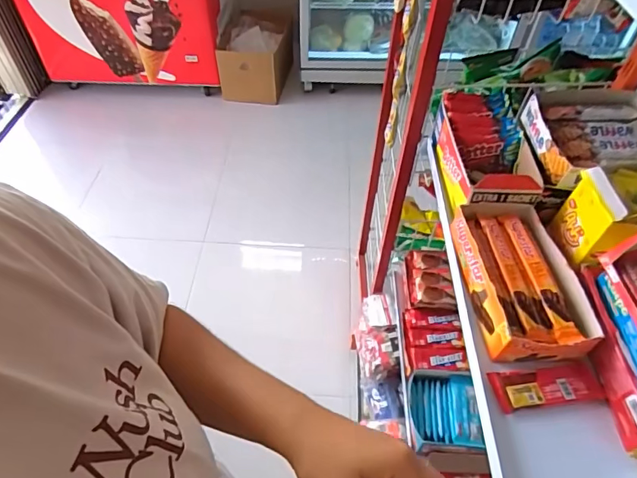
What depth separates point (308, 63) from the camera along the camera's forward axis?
2466mm

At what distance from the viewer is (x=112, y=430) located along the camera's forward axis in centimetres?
22.7

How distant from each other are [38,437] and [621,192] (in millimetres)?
683

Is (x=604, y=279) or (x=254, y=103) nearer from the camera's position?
(x=604, y=279)

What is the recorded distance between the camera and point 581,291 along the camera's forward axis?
1.839ft

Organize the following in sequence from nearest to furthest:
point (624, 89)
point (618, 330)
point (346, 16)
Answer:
point (618, 330), point (624, 89), point (346, 16)

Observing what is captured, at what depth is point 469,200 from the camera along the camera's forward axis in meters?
0.647

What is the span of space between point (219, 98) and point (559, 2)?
7.104ft

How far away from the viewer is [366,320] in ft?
4.101

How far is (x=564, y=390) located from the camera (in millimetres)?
529

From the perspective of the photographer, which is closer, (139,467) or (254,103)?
(139,467)

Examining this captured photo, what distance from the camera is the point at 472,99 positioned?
78.4 cm

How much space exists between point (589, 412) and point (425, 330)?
454 millimetres

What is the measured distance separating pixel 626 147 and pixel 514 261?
256 mm

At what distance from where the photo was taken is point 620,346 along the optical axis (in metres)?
0.521

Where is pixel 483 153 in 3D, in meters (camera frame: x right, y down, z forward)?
(0.259, -0.135, 0.722)

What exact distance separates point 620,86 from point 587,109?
0.287ft

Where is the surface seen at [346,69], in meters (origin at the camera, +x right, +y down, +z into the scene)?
(0.150, -0.939, 2.475)

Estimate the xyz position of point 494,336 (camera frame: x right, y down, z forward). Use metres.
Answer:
(0.212, 0.119, 0.557)

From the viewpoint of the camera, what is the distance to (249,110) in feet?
8.402

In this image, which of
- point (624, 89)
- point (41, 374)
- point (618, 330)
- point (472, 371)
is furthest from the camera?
point (472, 371)

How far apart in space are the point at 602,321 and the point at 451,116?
1.221 feet

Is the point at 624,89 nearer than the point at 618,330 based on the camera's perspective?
No
